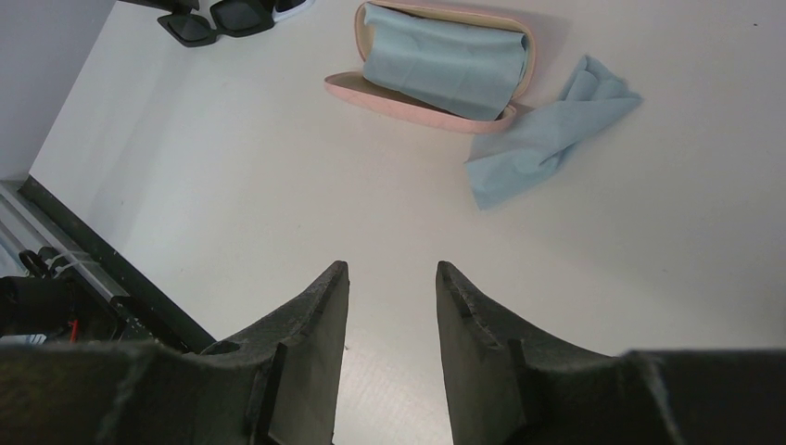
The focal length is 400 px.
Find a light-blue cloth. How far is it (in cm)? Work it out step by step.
Position in the image: (516, 157)
Opposite edges: (472, 187), (619, 78)
Size in the image = sqrt((619 - 472)^2 + (187 - 78)^2) = 183 px
Physical size: about 12.8 cm
Depth = focal length * physical size / size in the image = 400 * 12.8 / 183 = 28.0 cm
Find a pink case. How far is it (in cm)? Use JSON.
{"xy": [348, 85], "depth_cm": 32.4}
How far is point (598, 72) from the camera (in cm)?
28.9
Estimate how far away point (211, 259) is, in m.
0.402
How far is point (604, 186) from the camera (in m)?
0.273
